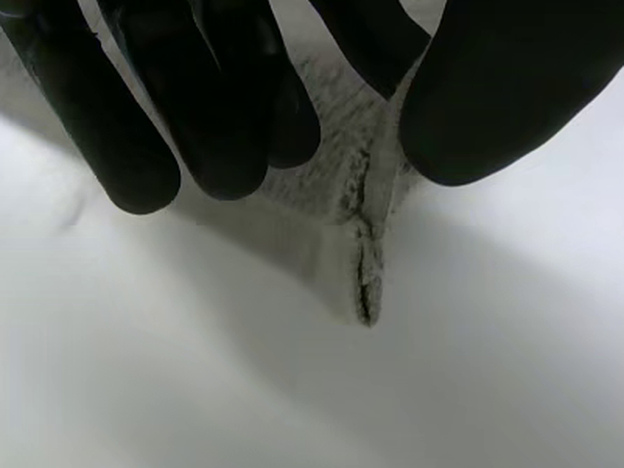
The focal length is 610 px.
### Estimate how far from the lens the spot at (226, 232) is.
23.5cm.

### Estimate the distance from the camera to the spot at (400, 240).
21.6cm.

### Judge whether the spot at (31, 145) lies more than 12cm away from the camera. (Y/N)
Y.

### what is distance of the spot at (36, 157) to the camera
26.8cm.

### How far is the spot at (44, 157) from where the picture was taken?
26.7cm.

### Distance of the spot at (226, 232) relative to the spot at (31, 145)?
10.8cm.

